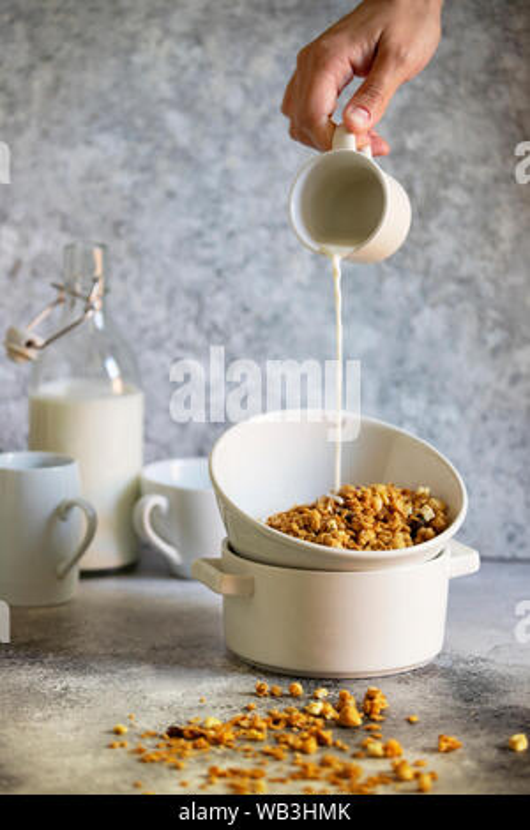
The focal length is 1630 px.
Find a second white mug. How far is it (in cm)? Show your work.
Location: (179, 513)
Edges: (170, 460), (189, 576)
Size in the image = √((189 - 170)² + (576 - 460)²) = 118 px
True size ≈ 8.4 cm
Depth = focal length · true size / size in the image = 1630 · 8.4 / 118 = 116.0 cm
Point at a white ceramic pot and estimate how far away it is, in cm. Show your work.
Location: (334, 615)
Edges: (225, 615), (444, 611)
Size in the image = √((444 - 225)² + (615 - 611)²) = 219 px
True size ≈ 12.9 cm
Depth = focal length · true size / size in the image = 1630 · 12.9 / 219 = 96.0 cm
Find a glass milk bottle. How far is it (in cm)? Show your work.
Location: (94, 408)
Edges: (73, 246), (112, 567)
Size in the image = √((112 - 73)² + (567 - 246)²) = 323 px
True size ≈ 23.4 cm
Depth = focal length · true size / size in the image = 1630 · 23.4 / 323 = 118.1 cm
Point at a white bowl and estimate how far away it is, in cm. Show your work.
Location: (308, 474)
Edges: (212, 481), (465, 490)
Size in the image = √((465 - 212)² + (490 - 481)²) = 253 px
True size ≈ 16.6 cm
Depth = focal length · true size / size in the image = 1630 · 16.6 / 253 = 106.9 cm
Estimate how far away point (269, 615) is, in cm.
96.1
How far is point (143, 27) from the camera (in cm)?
122.3
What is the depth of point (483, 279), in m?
1.224
